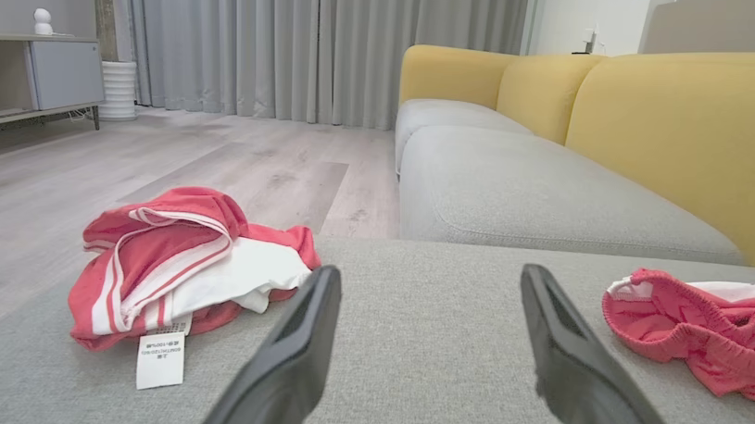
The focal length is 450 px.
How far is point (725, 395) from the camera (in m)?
0.30
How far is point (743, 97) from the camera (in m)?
0.88
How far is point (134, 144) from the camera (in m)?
2.40
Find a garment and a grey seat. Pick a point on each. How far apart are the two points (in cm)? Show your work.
Garment: at (201, 265), depth ~ 32.0 cm
Grey seat: at (501, 188), depth ~ 84.4 cm
Difference in the image plane ~ 32.0 cm
Depth difference = 84.4 - 32.0 = 52.4 cm
Straight-line distance = sqrt(difference in the image plane**2 + depth difference**2) = sqrt(32.0**2 + 52.4**2) = 61.4 cm
